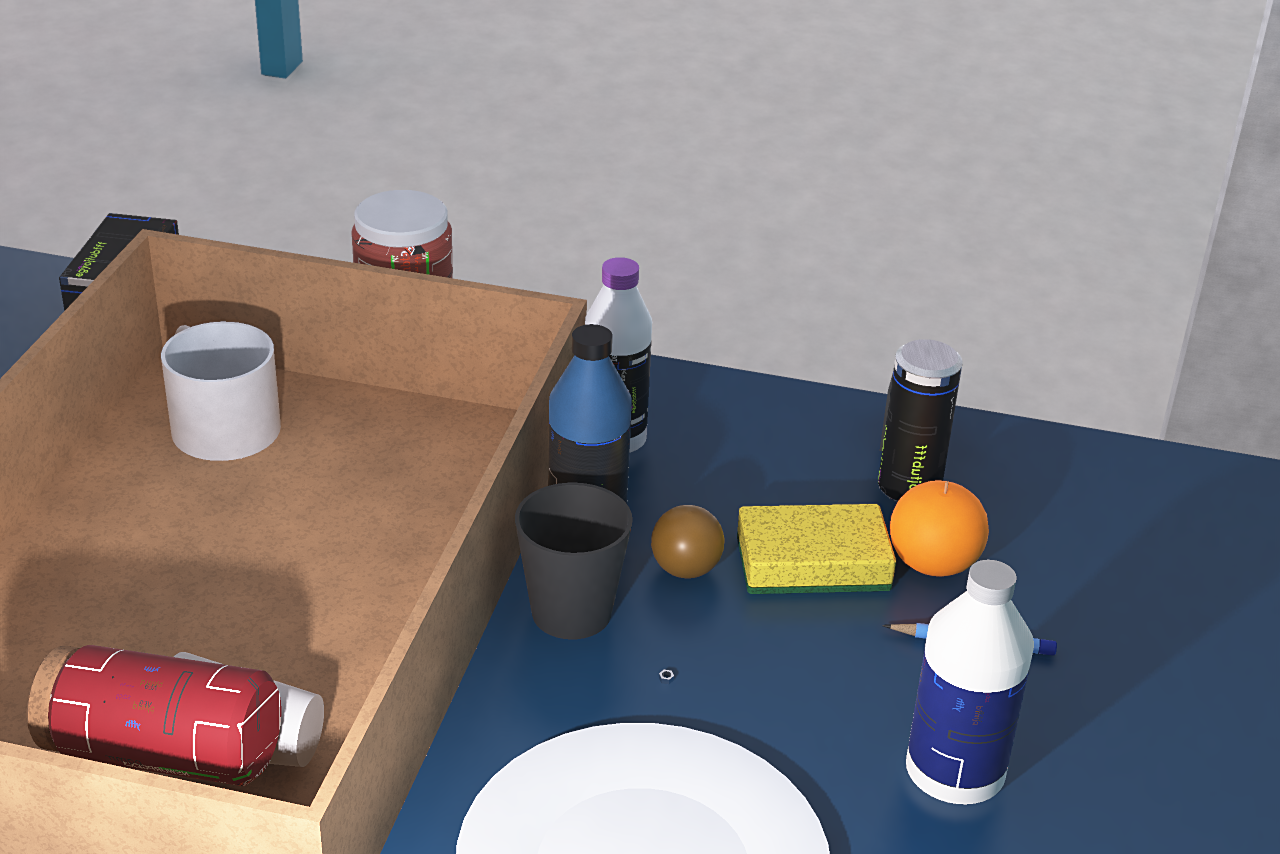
what's the real distance the point at 965,504 to the bottle near 590,417
a) 0.13 metres b) 0.19 metres c) 0.30 metres d) 0.08 metres
Answer: c
Check: the ball near 687,541 nearer than 0.82 metres to camera?
a) Yes b) No
Answer: b
Is distance camera to the bottle near 590,417 smaller than 2.2 metres?
a) No b) Yes
Answer: b
Distance from camera to the sponge near 815,549: does it exceed 2 metres?
a) No b) Yes
Answer: a
Of the point at 235,62 and the point at 699,759, which has the smaller depth?
a) the point at 235,62 b) the point at 699,759
Answer: b
how far away is the cup near 572,579 from the camera in this shot
a) 1.97 metres b) 1.34 metres c) 2.90 metres
Answer: b
What distance is the point at 498,433 from the camera at?
a) 0.77 metres b) 1.59 metres
Answer: b
